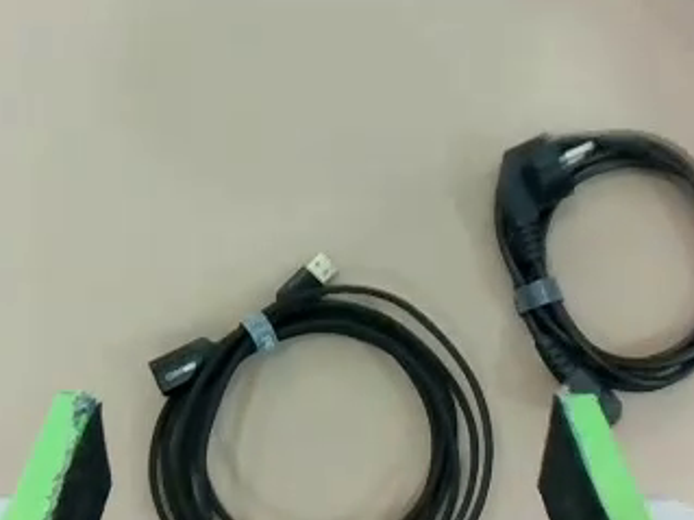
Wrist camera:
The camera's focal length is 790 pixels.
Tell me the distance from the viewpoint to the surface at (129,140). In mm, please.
393 mm from the camera.
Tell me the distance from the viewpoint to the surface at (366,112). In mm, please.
420 mm from the camera.
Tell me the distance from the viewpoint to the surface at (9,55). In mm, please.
390 mm from the camera.
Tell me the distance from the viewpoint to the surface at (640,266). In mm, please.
430 mm from the camera.
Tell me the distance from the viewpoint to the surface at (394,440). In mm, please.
385 mm from the camera.
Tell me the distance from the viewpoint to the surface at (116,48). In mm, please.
402 mm from the camera.
